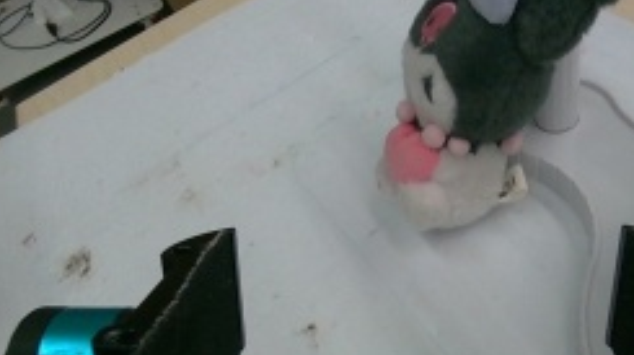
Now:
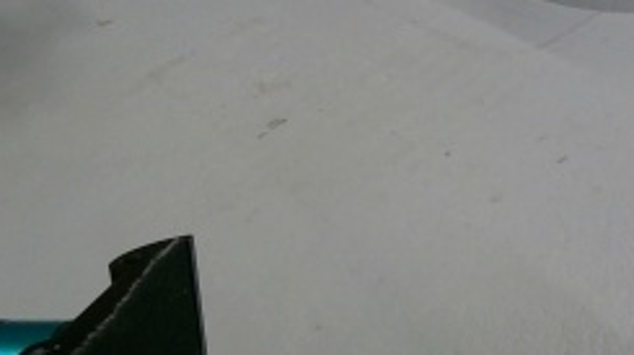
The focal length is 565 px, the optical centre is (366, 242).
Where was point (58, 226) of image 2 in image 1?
out of view
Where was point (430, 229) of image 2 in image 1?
out of view
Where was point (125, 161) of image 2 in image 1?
out of view
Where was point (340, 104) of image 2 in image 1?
out of view
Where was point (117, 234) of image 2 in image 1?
out of view
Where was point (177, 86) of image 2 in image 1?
out of view
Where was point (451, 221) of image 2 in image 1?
out of view
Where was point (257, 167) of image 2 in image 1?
out of view
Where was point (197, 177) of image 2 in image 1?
out of view
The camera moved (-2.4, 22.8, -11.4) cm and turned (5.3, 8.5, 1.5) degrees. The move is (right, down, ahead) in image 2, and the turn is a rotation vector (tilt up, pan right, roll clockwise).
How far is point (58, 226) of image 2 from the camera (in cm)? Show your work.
In image 1: out of view, so can't triangulate
Estimated depth ≈ 24.0 cm
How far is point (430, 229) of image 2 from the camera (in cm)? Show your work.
In image 1: out of view, so can't triangulate
Estimated depth ≈ 20.3 cm
